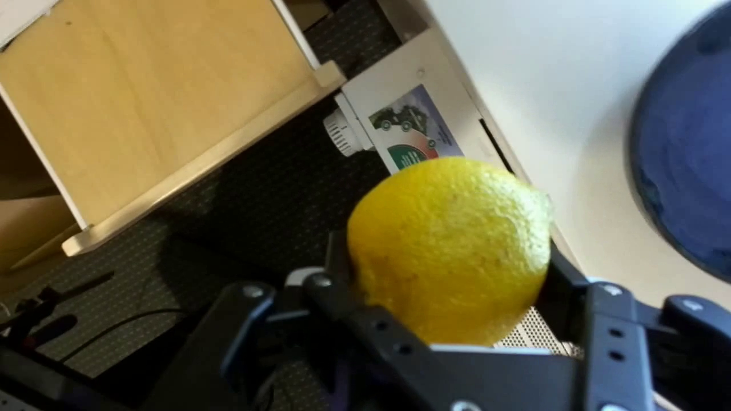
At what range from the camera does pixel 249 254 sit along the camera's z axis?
123.3cm

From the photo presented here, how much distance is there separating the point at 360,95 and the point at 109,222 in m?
0.33

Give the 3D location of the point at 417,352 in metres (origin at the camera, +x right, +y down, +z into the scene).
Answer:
(0.010, 0.029, 0.085)

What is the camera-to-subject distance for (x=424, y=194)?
138mm

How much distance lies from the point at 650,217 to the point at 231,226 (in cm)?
112.4

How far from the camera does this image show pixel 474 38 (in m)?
0.33

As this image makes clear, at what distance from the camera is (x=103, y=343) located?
4.501 ft

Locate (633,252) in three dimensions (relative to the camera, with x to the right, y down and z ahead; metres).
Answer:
(0.208, 0.035, 0.326)

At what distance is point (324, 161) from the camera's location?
115.4 cm

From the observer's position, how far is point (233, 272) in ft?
4.11

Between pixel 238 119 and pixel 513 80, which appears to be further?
pixel 238 119

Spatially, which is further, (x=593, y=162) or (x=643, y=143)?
(x=593, y=162)

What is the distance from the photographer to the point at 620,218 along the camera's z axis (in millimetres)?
324

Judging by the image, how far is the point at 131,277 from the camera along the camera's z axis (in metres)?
1.32

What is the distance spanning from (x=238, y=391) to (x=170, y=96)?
1.477 feet

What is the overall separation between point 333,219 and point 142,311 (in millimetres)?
703

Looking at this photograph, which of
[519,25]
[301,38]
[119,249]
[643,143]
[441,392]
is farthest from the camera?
[119,249]
